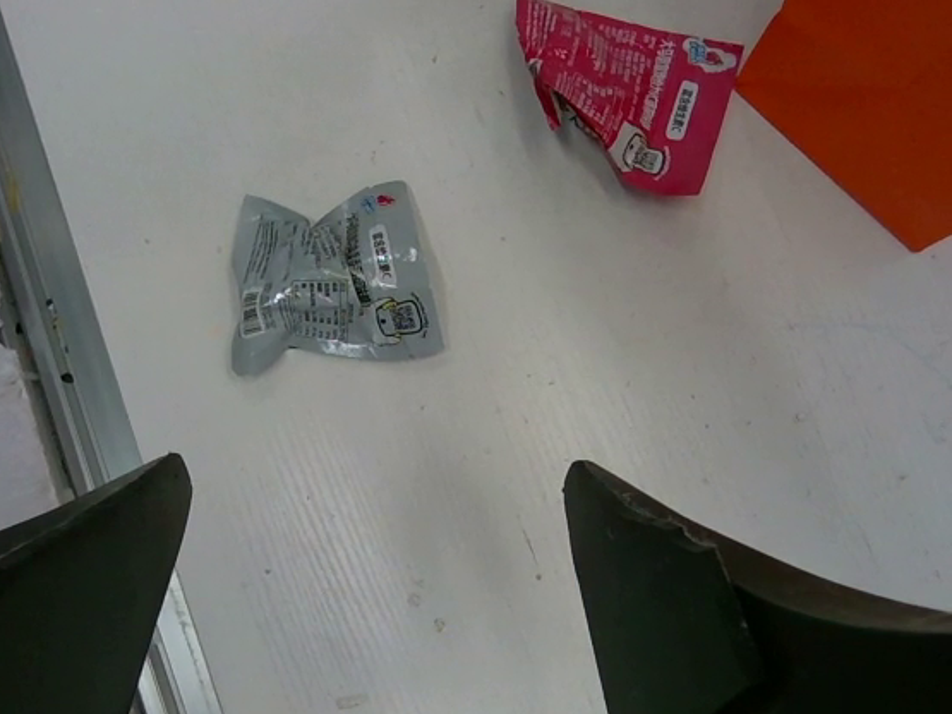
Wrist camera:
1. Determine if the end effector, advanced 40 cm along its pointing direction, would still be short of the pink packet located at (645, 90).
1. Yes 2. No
2. No
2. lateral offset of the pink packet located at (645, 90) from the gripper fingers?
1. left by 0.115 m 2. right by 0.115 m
2. right by 0.115 m
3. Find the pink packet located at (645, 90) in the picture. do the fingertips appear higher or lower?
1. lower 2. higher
1. lower
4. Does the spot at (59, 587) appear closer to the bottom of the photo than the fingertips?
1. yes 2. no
1. yes
